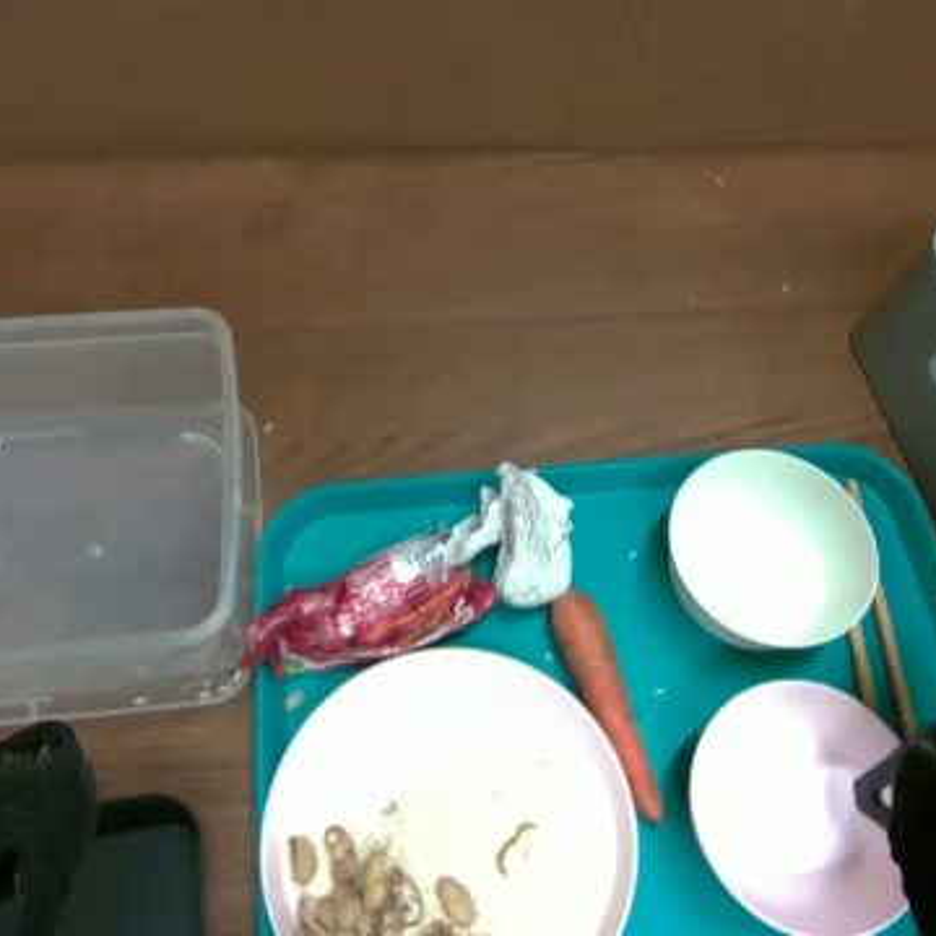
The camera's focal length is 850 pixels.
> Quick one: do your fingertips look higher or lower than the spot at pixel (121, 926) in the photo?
higher
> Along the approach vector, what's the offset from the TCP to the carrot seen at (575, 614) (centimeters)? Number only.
31.6
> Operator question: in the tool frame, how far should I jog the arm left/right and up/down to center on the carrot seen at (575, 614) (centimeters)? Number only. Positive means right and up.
(4.5, -20.6)
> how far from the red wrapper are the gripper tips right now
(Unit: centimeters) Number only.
38.2
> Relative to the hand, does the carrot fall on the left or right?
right
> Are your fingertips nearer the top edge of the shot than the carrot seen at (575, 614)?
no
